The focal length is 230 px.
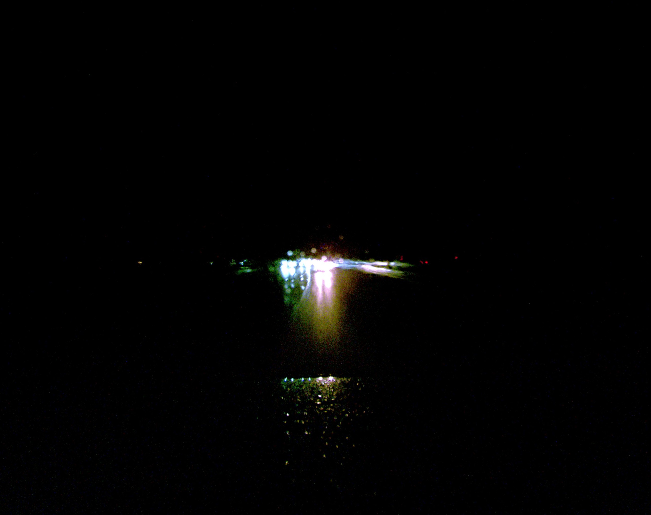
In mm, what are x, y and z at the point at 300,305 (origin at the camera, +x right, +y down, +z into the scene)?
(-980, 1672, 8461)

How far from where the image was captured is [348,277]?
1853 cm

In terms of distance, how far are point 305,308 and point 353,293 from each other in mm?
3298

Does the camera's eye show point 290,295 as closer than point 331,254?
Yes

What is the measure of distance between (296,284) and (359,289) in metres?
5.05

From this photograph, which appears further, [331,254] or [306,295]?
[331,254]

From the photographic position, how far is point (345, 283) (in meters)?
14.6

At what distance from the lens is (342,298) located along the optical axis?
9503 mm

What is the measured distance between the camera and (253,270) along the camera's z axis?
3461 cm

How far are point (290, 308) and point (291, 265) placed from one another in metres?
40.5

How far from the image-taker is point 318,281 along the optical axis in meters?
16.7

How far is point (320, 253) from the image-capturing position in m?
67.6

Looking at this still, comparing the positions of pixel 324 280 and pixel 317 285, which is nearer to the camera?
pixel 317 285

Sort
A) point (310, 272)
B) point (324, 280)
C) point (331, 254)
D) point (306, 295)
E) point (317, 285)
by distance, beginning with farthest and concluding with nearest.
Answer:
point (331, 254) → point (310, 272) → point (324, 280) → point (317, 285) → point (306, 295)

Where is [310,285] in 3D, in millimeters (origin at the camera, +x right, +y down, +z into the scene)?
(-1026, 1601, 14707)

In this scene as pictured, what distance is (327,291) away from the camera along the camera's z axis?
11.7 meters

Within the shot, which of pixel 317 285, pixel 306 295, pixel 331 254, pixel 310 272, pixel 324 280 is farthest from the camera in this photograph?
pixel 331 254

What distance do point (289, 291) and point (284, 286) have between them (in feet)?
8.82

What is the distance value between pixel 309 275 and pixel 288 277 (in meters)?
2.32

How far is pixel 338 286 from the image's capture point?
1323 centimetres

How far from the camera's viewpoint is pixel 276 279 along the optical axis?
20.3m

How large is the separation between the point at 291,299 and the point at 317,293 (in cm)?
151

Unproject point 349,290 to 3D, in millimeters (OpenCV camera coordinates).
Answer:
(1164, 1531, 11641)
